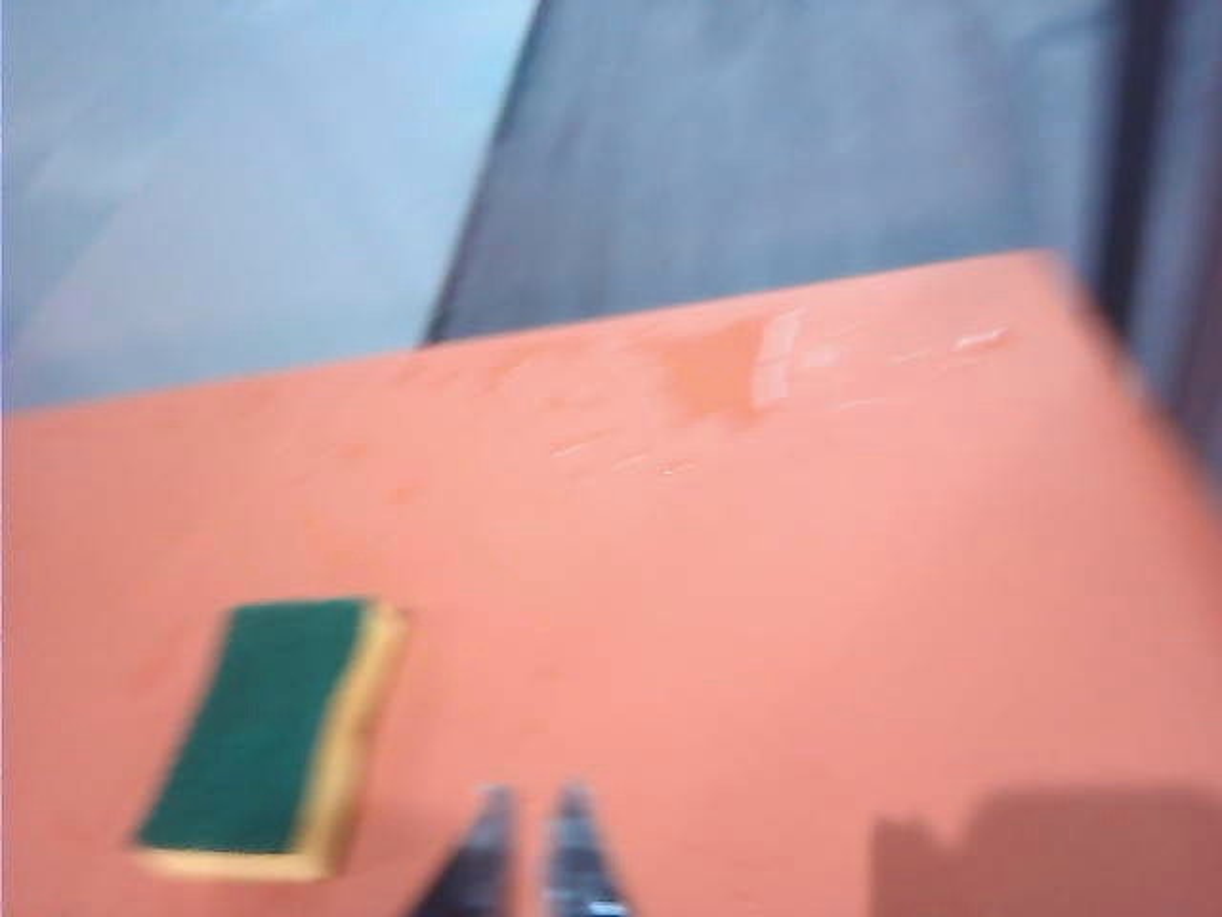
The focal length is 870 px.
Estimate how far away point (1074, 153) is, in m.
1.635
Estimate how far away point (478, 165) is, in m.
2.117
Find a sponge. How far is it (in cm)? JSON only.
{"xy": [252, 803], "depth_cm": 31.6}
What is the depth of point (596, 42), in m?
2.616
